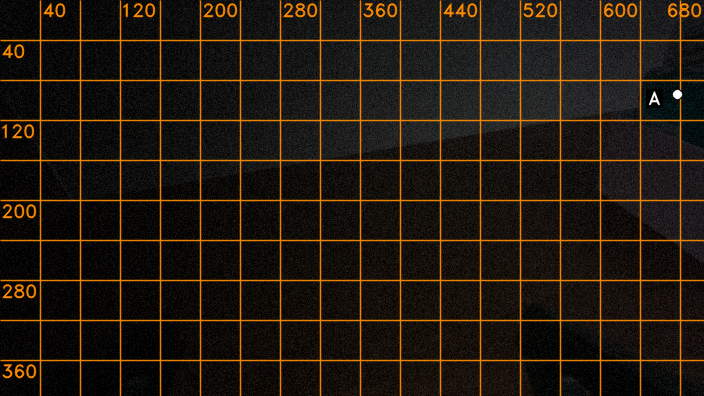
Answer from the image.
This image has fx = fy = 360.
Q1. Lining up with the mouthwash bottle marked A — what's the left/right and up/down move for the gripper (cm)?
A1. 28.4 centimetres to the right; 1.8 centimetres up.

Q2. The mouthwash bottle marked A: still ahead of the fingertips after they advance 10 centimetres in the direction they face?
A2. Yep.

